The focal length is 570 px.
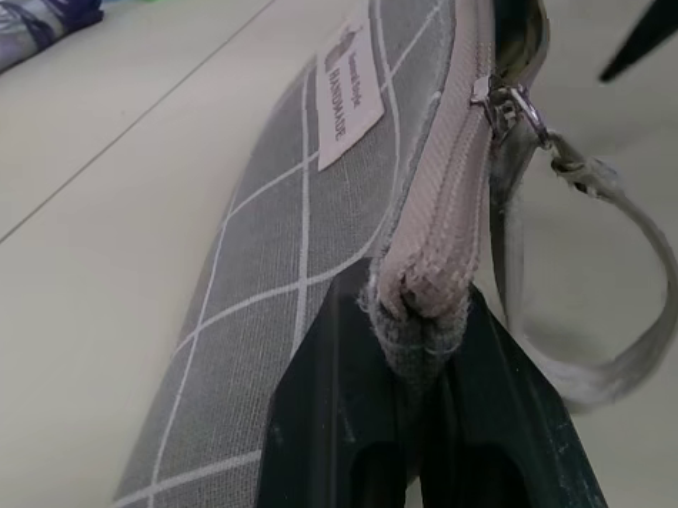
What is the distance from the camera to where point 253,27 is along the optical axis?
0.374m

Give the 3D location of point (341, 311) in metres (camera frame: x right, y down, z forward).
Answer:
(0.000, 0.007, 0.074)

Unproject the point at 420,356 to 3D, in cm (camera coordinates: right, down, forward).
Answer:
(1.0, 1.2, 6.7)

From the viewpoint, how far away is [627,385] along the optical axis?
4.02 inches

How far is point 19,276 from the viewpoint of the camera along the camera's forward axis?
214 mm

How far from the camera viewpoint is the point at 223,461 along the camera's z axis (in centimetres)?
10.5

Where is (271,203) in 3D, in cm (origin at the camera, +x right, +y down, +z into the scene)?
(-1.9, -1.4, 15.7)

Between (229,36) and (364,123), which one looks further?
(229,36)

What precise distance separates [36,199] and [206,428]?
19.9 cm

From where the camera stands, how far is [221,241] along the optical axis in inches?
6.73

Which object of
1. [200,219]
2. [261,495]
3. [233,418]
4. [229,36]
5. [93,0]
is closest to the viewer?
[261,495]

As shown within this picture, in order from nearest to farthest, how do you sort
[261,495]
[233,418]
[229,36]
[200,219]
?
[261,495] < [233,418] < [200,219] < [229,36]

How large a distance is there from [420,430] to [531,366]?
16 mm

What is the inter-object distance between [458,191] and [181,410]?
0.084 metres

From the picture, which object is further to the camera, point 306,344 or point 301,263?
point 301,263

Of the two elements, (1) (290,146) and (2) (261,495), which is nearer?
(2) (261,495)

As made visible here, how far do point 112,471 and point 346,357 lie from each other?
0.291ft

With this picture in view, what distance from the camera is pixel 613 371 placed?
0.332ft

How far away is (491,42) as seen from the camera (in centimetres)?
10.1

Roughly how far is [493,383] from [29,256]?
21.4 cm

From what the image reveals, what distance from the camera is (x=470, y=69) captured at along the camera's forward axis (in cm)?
9.4

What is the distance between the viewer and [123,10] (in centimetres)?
53.6

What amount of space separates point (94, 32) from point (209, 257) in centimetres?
41.6
